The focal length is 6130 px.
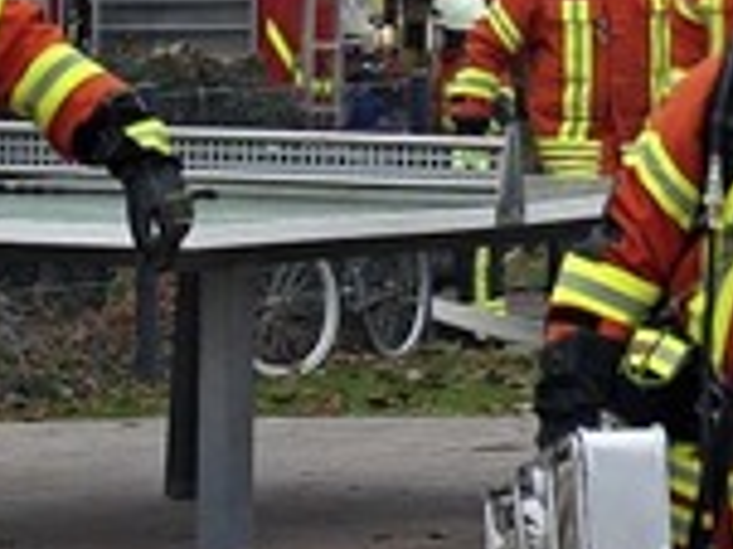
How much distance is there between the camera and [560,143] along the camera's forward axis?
17.7m

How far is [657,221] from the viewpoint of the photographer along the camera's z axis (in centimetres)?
880

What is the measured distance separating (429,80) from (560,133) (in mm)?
13307

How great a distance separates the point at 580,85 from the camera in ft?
57.7

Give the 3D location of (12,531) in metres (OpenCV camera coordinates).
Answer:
(-0.91, 0.66, 15.86)

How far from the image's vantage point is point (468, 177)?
15521 millimetres

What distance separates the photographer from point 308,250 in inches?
555

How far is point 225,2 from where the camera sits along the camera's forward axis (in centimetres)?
3054

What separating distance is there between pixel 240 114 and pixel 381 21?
7897 mm

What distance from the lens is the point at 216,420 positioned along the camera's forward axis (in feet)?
47.9

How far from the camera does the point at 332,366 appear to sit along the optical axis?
22494 mm

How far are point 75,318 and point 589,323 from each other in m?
13.1

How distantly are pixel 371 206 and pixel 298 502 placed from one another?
1.63 m

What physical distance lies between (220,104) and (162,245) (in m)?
14.2

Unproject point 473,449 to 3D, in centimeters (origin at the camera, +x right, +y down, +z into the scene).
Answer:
(32, 52, 1839)

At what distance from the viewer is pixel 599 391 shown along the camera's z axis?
28.5ft

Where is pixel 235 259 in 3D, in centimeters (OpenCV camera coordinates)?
(-30, -3, 1408)

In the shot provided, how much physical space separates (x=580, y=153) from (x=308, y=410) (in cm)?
290
